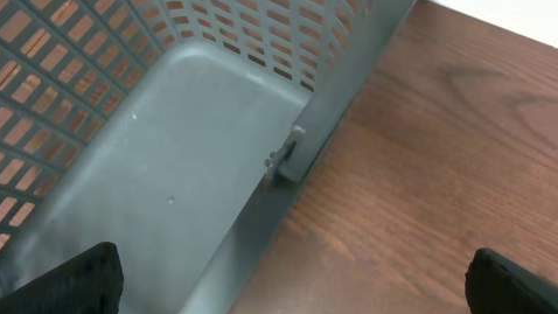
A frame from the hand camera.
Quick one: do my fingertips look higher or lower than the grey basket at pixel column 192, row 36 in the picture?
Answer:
Lower
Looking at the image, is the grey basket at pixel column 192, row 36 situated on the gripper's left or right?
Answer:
Left
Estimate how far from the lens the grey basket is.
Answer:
45.5 cm
